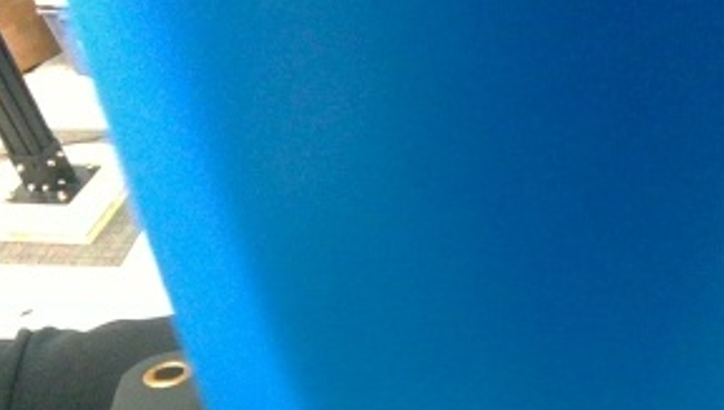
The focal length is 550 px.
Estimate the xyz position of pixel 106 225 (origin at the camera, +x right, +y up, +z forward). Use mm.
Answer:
(-684, -58, 1550)

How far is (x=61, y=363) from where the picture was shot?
1.228ft

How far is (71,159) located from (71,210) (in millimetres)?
305

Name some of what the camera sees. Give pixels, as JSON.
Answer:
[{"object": "bottle", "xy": [539, 220]}]

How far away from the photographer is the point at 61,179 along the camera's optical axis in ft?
5.464

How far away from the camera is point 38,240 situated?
1.517 m

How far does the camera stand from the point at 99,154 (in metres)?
1.844

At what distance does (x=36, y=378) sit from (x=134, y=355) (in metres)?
0.058

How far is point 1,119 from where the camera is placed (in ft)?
5.214

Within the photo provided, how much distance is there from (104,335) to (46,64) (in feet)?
8.403

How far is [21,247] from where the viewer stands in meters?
1.493

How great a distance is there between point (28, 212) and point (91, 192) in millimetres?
161

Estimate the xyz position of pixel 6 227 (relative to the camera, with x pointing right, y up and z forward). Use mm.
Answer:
(-930, -64, 1531)

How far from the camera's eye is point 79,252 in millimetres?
1458

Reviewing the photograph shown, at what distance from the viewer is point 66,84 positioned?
234.8cm
